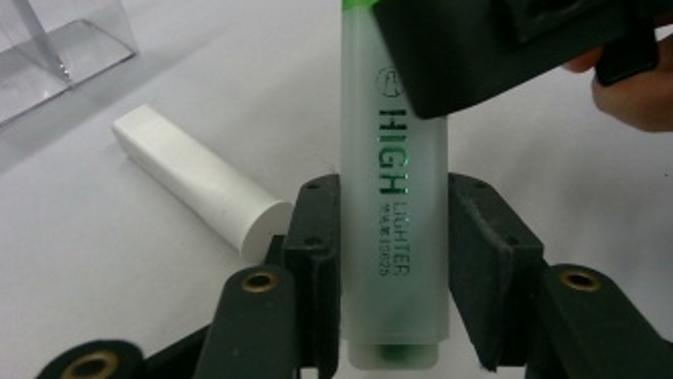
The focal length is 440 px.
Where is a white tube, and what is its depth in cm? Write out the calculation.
Position in the image: (236, 205)
Endpoints: (180, 199), (218, 156)
Size in the image = √((218 − 180)² + (199 − 156)²) = 57 px
Actual size ≈ 2.2 cm
Distance from the camera = focal length × actual size / size in the image = 440 × 2.2 / 57 = 17.0 cm
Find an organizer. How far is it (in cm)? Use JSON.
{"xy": [27, 19], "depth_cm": 19.5}
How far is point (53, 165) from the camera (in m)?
0.198
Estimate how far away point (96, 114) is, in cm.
22.0
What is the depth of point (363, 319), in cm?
8.4
